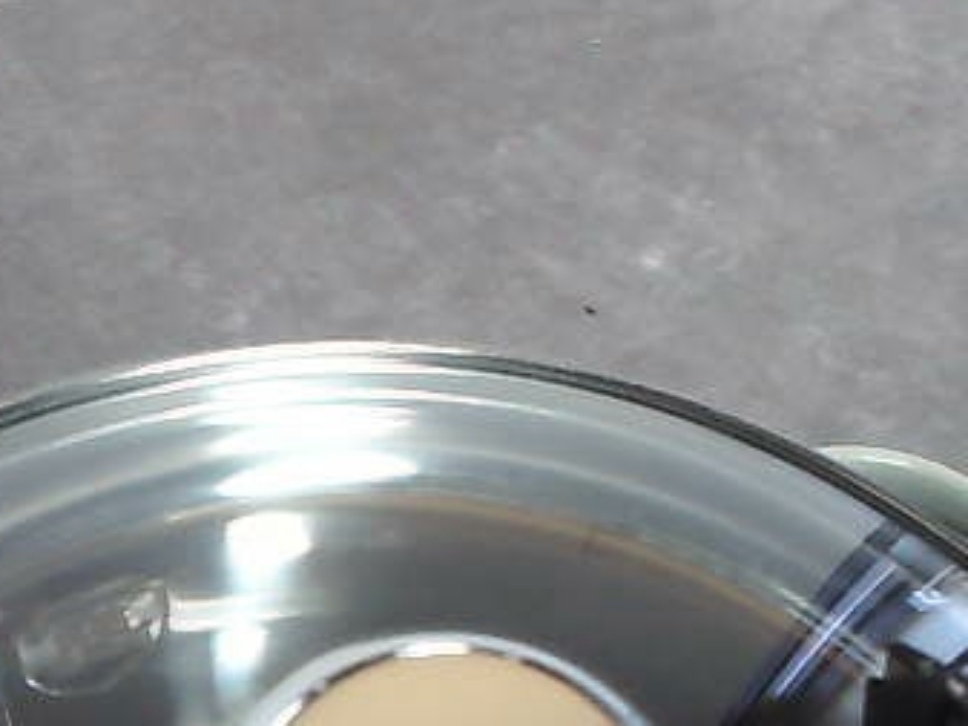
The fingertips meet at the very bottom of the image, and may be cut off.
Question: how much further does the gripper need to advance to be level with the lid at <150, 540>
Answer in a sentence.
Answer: The fingertips would come level with the lid at <150, 540> after a forward move of 0.073 meters.

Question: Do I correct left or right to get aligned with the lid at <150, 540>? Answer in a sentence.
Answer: To line up with the lid at <150, 540>, the gripper must shift left.

